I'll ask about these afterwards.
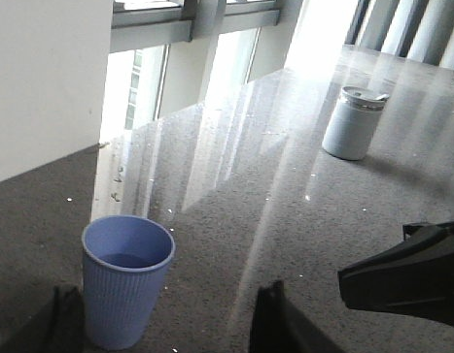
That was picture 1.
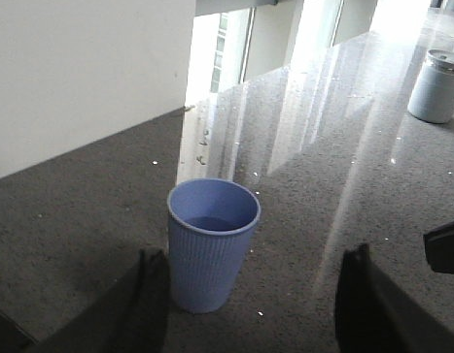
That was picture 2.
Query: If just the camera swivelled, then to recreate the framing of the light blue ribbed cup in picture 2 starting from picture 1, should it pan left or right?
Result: left
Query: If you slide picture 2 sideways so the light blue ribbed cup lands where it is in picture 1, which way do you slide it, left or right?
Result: left
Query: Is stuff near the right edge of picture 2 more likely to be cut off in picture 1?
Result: no
